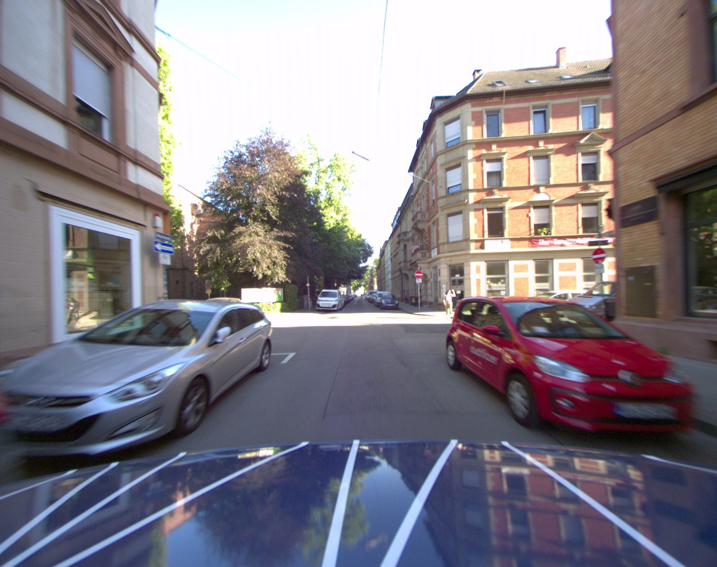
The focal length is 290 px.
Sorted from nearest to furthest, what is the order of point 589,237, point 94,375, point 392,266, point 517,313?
1. point 94,375
2. point 517,313
3. point 589,237
4. point 392,266

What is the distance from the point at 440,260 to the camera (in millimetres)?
22234

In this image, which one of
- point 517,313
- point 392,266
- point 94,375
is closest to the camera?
point 94,375

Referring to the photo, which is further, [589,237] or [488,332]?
[589,237]

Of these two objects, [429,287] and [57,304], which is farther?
[429,287]

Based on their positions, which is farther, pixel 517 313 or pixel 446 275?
pixel 446 275

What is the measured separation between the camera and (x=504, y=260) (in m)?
20.2

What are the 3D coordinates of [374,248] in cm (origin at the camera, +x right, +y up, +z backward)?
(332, 720, -6129)

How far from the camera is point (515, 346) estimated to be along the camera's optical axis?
3648 millimetres

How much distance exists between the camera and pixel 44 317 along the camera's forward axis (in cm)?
514

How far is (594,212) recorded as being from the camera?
1990 cm

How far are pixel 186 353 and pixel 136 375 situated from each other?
0.68m

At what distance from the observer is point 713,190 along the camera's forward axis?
5277 mm

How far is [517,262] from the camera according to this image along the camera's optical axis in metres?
20.1

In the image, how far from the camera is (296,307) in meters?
25.4

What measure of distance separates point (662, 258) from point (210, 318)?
8.63m

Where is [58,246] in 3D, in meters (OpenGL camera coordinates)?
(-5.68, 0.70, -5.46)

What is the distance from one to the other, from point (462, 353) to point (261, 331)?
13.0 feet

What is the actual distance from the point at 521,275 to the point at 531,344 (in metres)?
18.9

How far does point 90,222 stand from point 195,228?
39548 mm

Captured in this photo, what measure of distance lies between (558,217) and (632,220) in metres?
15.6

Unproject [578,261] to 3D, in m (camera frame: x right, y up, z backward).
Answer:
(14.81, 1.48, -19.74)

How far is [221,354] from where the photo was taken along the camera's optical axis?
4134 millimetres
